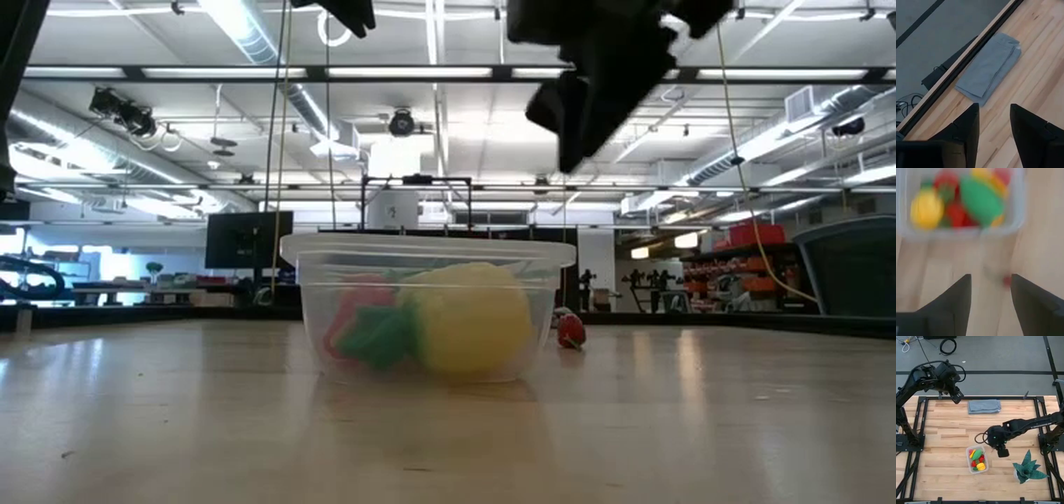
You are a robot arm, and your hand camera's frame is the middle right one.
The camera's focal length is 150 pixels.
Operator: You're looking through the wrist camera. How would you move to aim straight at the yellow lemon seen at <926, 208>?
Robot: left 8.0 cm, up 4.0 cm
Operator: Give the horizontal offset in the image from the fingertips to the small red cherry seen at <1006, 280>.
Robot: right 3.4 cm
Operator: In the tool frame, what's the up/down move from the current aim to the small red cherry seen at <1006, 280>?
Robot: down 7.0 cm
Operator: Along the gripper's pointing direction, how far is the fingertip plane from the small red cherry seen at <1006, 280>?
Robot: approx. 11.3 cm
